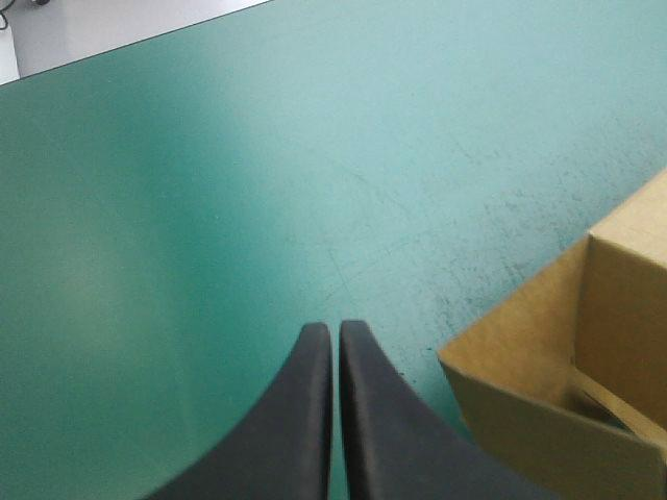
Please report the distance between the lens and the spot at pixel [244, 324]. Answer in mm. Approximately 424 mm.
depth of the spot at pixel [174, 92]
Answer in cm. Approximately 52 cm.
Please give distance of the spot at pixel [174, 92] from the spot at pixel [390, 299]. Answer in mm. Approximately 300 mm.
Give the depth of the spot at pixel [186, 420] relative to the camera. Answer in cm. Approximately 40 cm.
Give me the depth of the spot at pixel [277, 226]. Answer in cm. Approximately 45 cm.
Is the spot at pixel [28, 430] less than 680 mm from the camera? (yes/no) Yes.
